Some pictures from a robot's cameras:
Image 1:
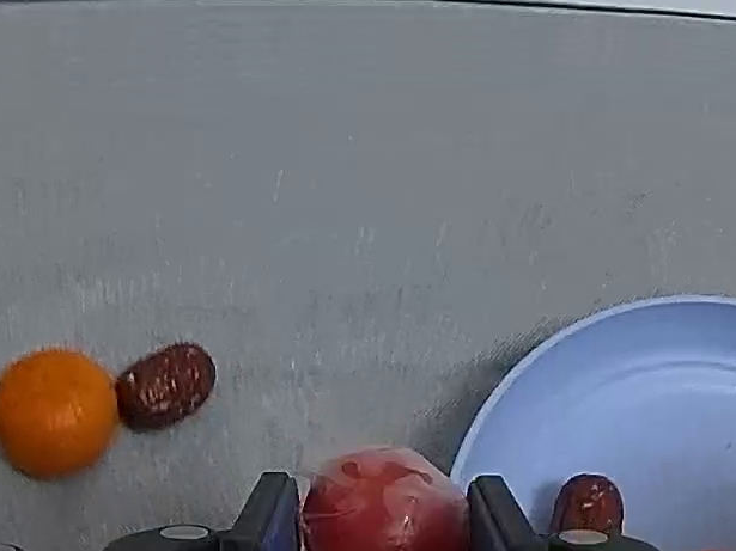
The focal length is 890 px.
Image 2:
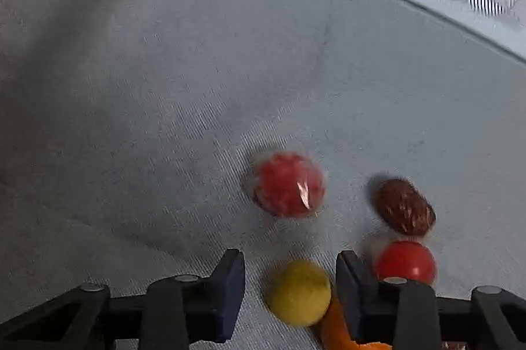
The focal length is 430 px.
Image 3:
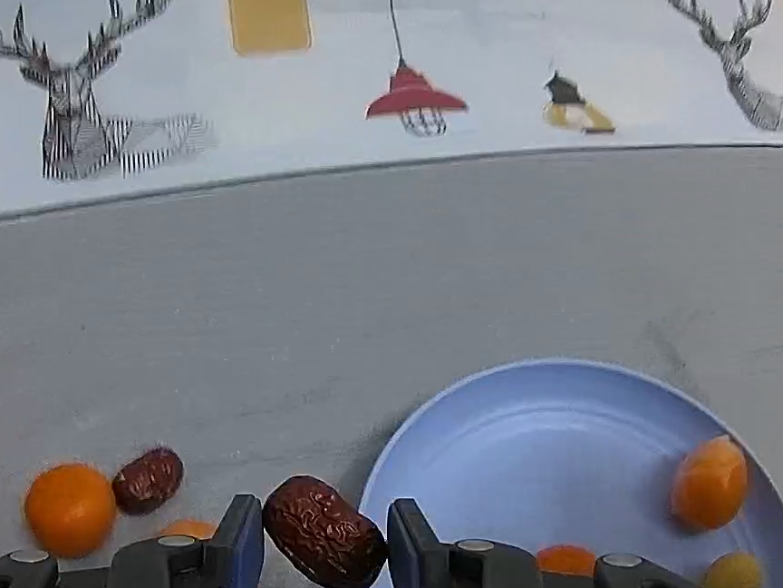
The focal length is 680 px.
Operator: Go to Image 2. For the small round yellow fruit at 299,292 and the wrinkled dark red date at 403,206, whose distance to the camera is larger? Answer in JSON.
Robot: {"answer": "wrinkled dark red date"}
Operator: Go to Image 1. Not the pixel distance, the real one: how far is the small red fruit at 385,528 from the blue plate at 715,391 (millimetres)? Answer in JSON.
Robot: {"answer_mm": 189}
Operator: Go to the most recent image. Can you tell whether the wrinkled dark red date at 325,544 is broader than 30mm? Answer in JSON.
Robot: {"answer": false}
